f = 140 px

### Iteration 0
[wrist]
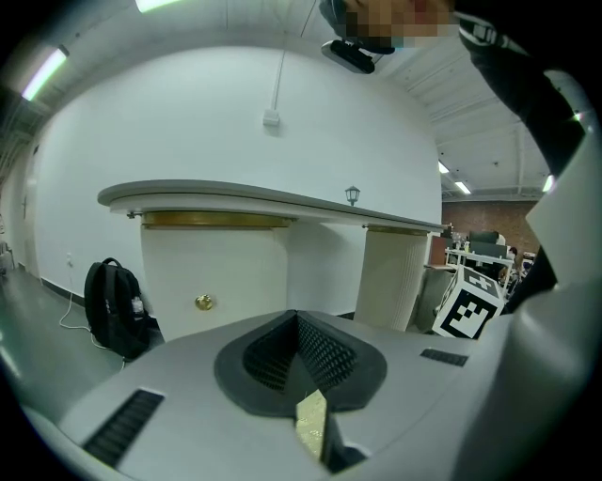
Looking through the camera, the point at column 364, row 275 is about 63.0cm away.
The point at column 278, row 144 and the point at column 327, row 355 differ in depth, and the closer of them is the point at column 327, row 355.
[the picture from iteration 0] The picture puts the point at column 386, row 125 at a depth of 87.9cm.

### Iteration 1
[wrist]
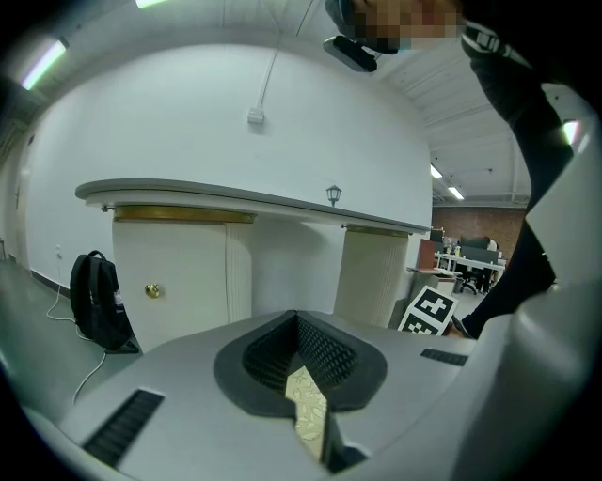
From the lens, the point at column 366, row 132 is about 87.8cm away.

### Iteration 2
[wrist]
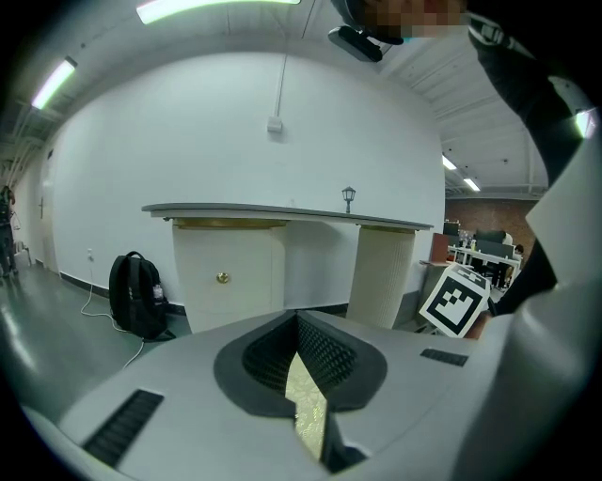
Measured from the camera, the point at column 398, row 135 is 93.3cm away.
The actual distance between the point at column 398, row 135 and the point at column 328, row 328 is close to 157.0cm.
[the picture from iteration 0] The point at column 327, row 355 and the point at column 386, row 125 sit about 149.7cm from each other.

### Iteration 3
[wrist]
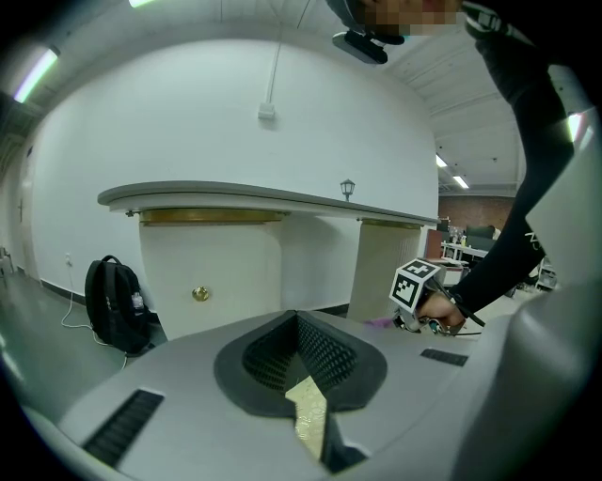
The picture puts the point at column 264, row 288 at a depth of 30.7cm.
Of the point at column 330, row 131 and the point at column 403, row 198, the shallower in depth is the point at column 330, row 131.
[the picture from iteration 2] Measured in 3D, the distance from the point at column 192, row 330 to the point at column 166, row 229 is 68.6cm.
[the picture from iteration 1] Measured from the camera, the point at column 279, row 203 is 22.5cm away.
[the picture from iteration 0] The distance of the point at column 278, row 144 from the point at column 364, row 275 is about 83.1cm.
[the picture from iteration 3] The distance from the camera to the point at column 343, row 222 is 88.5cm.
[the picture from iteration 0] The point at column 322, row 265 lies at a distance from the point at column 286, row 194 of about 72.3cm.
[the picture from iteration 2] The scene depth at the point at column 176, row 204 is 20.6cm.
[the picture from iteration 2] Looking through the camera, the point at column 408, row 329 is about 110.0cm away.
